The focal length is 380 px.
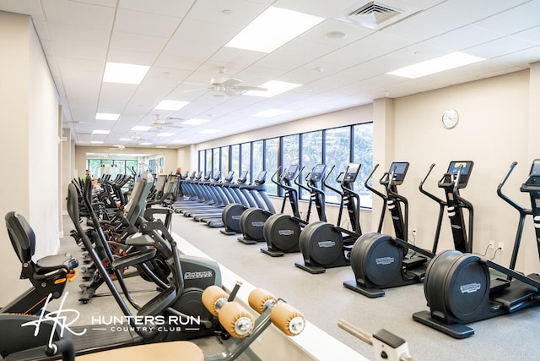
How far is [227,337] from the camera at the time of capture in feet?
10.1

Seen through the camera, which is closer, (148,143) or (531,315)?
(531,315)

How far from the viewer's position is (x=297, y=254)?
6.29 m

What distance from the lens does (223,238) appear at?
7609 millimetres

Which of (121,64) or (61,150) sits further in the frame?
(61,150)

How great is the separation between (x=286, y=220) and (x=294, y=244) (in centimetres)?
45

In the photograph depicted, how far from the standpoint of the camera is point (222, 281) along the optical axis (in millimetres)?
3445

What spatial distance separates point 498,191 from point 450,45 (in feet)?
5.73

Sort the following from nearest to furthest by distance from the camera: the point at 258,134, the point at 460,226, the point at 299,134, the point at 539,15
1. the point at 539,15
2. the point at 460,226
3. the point at 299,134
4. the point at 258,134

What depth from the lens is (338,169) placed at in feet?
30.6

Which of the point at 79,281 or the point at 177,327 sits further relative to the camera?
the point at 79,281

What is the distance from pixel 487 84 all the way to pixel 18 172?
6198 mm

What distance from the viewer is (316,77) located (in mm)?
5906

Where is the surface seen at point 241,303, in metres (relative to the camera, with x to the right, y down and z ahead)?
(-0.21, 0.92, 2.81)

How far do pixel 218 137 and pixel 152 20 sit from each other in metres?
11.6

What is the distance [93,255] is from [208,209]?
368 inches

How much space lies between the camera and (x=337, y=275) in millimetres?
5090

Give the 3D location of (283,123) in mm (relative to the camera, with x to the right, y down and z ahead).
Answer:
(412, -1671, 11102)

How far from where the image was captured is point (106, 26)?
3.89 m

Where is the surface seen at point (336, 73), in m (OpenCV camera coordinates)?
(0.99, -1.61, 5.64)

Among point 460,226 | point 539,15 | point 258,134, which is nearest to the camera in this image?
point 539,15

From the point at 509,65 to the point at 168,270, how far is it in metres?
5.01

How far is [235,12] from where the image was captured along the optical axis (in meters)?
3.54
